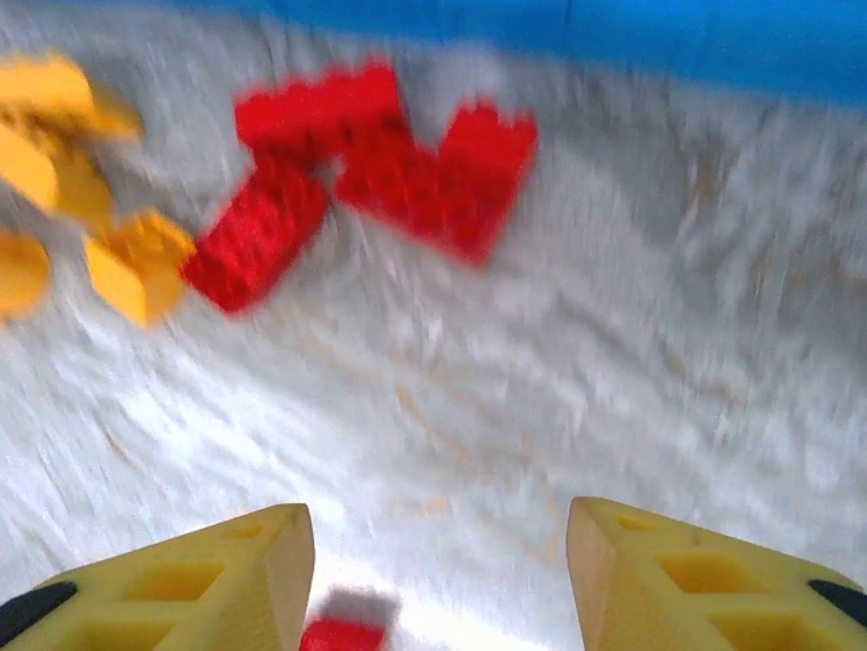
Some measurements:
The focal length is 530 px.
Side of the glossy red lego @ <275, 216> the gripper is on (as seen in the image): right
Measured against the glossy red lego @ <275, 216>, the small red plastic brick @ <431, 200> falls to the right in the image.
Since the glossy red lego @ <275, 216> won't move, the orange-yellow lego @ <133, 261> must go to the right in the image to meet it.
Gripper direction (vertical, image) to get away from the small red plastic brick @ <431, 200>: down.
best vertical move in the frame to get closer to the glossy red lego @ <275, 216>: up
